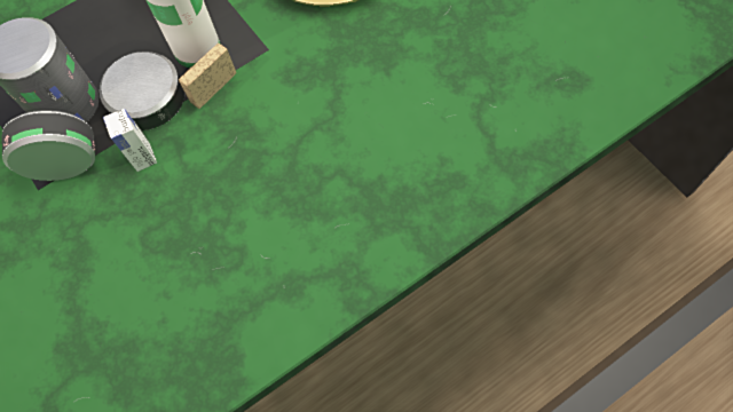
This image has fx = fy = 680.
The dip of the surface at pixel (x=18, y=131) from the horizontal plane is 14°.
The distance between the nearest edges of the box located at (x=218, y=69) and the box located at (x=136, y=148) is 6 centimeters.
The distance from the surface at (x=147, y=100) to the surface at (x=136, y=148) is 6 centimeters.
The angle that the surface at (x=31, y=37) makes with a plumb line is 90°.
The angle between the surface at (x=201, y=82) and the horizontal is 89°.
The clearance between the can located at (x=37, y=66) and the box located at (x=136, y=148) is 6 centimeters.
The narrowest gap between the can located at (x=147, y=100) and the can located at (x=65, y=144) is 3 centimeters.
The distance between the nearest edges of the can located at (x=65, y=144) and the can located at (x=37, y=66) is 2 centimeters.
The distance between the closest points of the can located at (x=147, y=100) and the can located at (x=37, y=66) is 1 centimeter.
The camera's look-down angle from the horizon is 66°.
